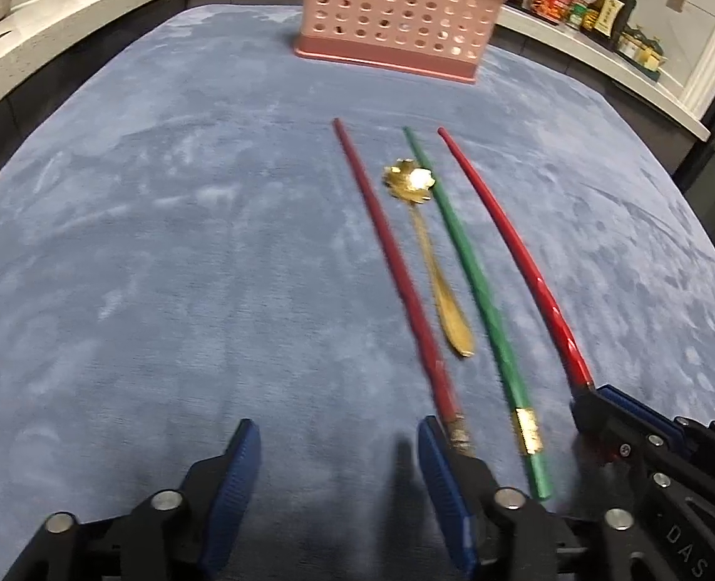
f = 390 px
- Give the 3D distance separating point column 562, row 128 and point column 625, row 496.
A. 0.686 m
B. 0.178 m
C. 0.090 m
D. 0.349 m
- D
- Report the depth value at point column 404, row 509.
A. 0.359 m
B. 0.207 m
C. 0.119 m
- C
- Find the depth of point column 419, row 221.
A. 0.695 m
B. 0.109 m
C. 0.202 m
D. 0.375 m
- C
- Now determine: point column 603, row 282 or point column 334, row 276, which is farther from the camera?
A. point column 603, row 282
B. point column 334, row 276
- A
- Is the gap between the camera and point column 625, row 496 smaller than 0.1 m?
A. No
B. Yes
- A
